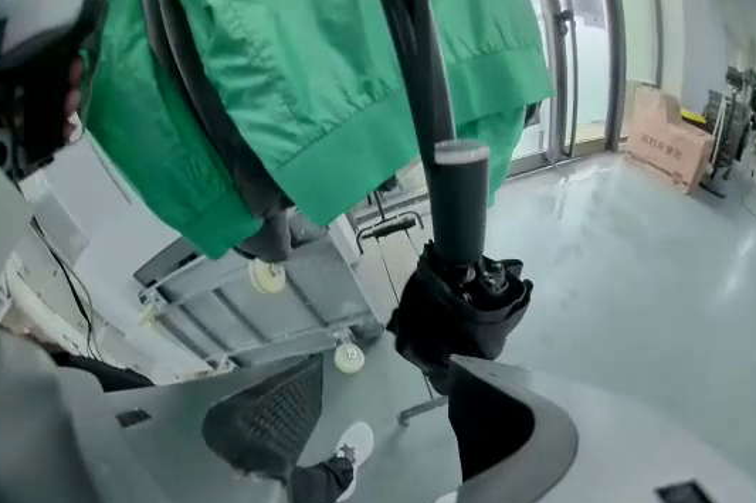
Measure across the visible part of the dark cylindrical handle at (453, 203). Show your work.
Physical span ≈ 3.2 cm
Edge pixels: (431, 203), (487, 203)
Span in the image = 487 - 431 = 56 px
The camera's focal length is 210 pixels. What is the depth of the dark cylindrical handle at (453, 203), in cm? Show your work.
Distance from the camera = focal length × physical span / span in the image = 210 × 3.2 / 56 = 12.0 cm
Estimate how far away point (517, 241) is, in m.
1.147
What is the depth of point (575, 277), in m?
0.861
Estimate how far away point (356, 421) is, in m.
0.687
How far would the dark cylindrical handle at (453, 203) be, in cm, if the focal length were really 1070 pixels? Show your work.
Distance from the camera = focal length × physical span / span in the image = 1070 × 3.2 / 56 = 61.1 cm
